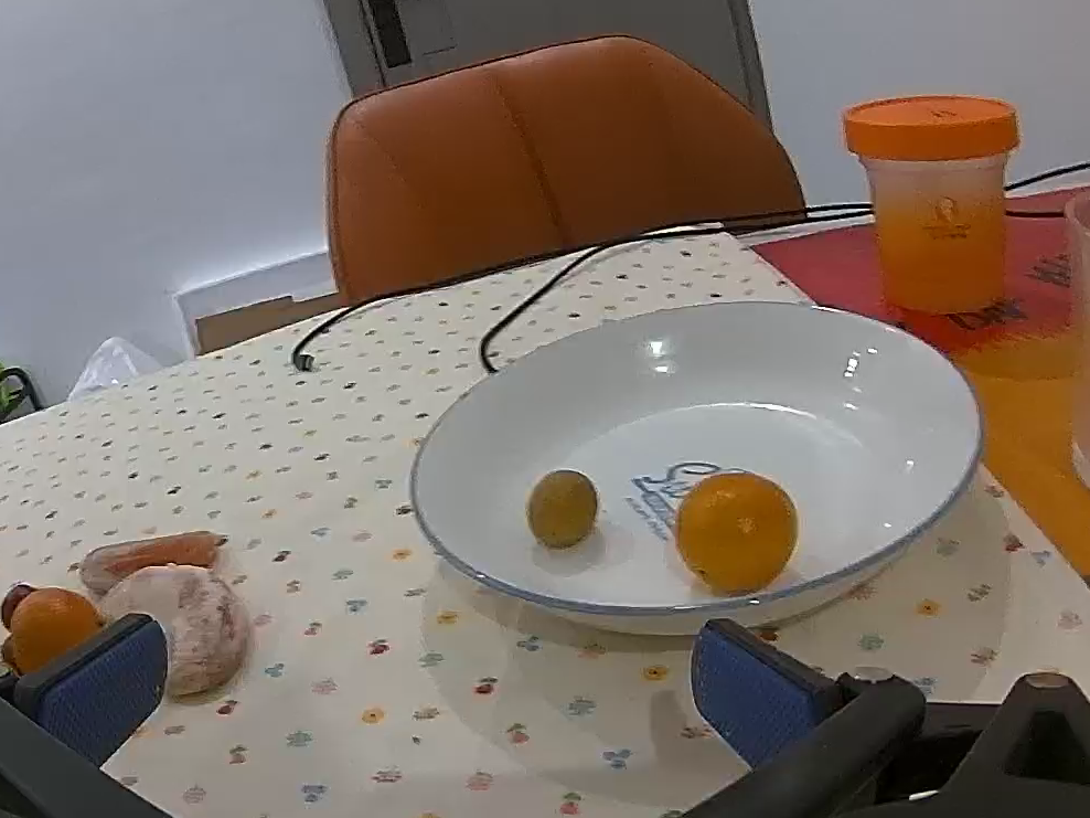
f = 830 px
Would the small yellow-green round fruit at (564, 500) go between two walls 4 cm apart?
Yes.
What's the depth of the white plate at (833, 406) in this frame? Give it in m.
0.312 m.
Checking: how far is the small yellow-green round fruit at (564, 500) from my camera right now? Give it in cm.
29.1 cm.
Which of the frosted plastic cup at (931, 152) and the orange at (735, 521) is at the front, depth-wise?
The orange.
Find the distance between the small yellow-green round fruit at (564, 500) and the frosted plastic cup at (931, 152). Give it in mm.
268 mm.
